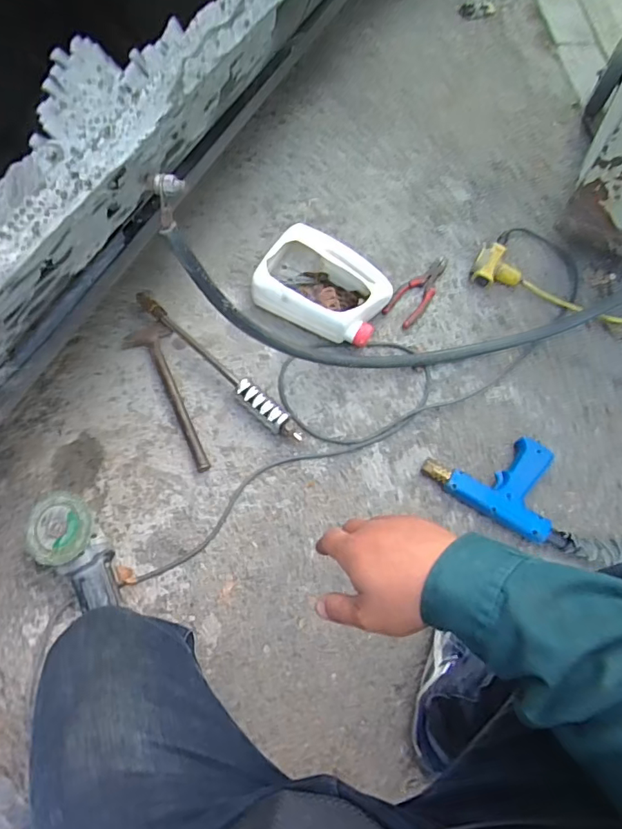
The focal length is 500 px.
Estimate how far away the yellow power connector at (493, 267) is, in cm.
96.7
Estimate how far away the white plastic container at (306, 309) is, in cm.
92.2
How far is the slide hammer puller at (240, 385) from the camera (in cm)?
88.5
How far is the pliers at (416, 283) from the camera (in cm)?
96.0
